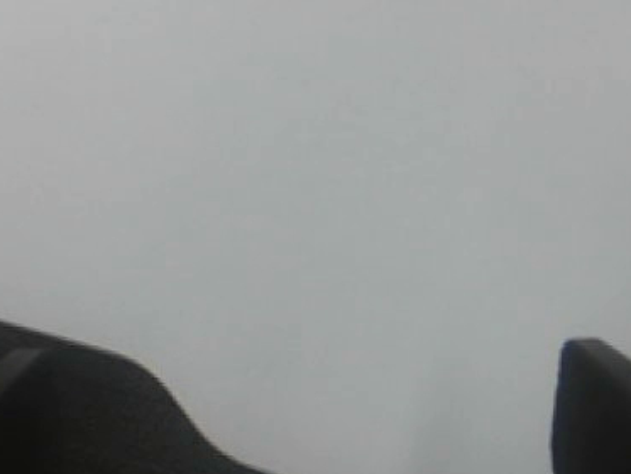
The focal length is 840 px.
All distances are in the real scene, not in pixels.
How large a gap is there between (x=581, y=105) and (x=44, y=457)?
28.7cm

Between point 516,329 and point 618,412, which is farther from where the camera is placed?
point 516,329

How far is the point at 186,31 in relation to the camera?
36.5 centimetres

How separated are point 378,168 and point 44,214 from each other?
0.137m

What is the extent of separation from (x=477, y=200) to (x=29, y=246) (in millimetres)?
181

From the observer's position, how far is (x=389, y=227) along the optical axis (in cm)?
33.7

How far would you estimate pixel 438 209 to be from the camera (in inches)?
13.31

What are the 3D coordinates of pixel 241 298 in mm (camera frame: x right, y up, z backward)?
(-29, -24, -332)

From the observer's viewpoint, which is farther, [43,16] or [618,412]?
[43,16]

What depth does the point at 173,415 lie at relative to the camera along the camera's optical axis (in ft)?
1.051

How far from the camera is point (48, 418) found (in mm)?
115

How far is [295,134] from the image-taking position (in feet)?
1.149

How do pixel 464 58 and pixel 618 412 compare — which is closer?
pixel 618 412

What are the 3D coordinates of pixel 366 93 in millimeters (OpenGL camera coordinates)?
(21, 60, -353)

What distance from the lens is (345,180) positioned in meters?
0.343

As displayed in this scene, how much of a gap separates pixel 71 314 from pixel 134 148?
0.237 ft

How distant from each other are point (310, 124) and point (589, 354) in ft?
0.818

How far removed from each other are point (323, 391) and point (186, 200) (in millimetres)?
94

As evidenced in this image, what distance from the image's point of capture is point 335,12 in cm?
36.3

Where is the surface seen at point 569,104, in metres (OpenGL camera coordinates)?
(0.104, 0.055, -0.347)

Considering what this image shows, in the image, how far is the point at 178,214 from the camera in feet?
1.125
